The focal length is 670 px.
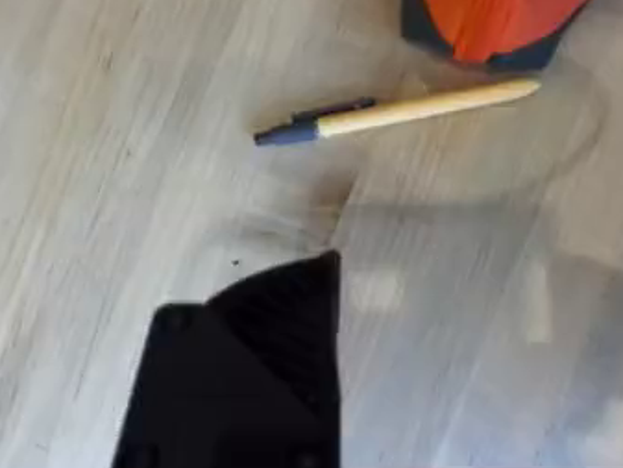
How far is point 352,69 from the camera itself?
351 millimetres

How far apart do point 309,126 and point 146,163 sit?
0.089m

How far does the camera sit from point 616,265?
32.9 cm

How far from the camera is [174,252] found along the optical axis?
1.164ft

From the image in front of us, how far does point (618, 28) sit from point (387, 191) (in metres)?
0.143

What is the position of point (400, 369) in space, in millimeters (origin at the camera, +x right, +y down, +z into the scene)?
(45, 68, 337)

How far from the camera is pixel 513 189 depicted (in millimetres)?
337

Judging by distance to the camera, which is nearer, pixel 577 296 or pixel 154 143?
pixel 577 296

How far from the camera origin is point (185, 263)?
35.4 centimetres

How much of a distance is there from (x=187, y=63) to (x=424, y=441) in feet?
0.756

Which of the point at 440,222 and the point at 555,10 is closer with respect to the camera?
the point at 555,10

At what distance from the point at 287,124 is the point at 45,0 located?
0.152 m

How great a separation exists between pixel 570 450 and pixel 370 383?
103 millimetres

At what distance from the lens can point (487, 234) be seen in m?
0.337

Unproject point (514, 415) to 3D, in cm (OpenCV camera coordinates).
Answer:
(10.1, 9.0, 32.9)

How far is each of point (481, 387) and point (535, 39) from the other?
0.169 metres

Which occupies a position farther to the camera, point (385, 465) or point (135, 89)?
point (135, 89)

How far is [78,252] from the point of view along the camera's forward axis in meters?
0.361

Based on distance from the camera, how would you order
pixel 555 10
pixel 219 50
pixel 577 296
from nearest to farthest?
pixel 555 10 → pixel 577 296 → pixel 219 50

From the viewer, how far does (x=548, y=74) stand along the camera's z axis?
13.37 inches

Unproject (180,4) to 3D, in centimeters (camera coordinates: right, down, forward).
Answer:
(-6.9, -12.2, 36.4)

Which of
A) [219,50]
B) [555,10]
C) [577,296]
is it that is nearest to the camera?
[555,10]

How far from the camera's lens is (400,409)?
33.6 centimetres
